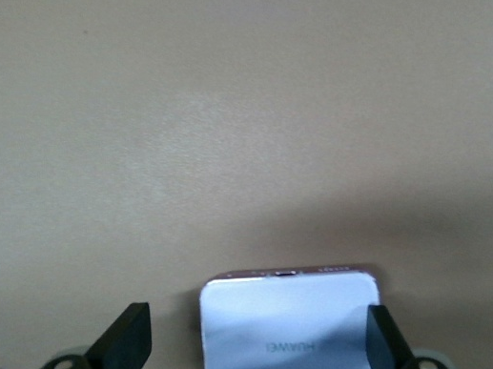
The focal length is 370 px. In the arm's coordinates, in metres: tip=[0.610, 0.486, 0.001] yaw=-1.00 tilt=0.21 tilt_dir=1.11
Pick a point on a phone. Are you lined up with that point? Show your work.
Phone: at (290, 337)
Going straight down, the gripper lands at: (263, 315)
Error right in the image ≈ 0.013 m
Error up in the image ≈ -0.005 m
Image right, in the arm's axes = (cos(yaw), sin(yaw)) = (cos(-1.00), sin(-1.00)) = (0.540, -0.841)
Image up, in the arm's axes = (-sin(yaw), cos(yaw)) = (0.841, 0.540)
Move = error right · image right + error up · image up = 0.013 · (0.540, -0.841) + (-0.005) · (0.841, 0.540) = (0.003, -0.014) m
Goal = tip + move = (0.610, 0.486) + (0.003, -0.014) = (0.613, 0.472) m
Length of the move = √(0.003² + (-0.014)²) = 0.014 m
Lined up (within 0.02 m)? 0.014 < 0.02, so yes
